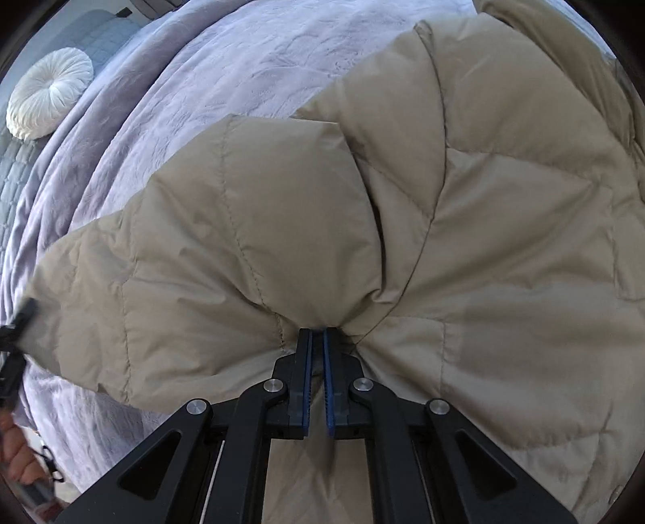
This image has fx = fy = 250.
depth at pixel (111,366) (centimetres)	13.0
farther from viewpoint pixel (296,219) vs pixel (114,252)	pixel (114,252)
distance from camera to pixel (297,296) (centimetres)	11.8
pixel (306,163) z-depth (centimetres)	10.8
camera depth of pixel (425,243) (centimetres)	11.0
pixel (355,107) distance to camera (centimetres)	11.0
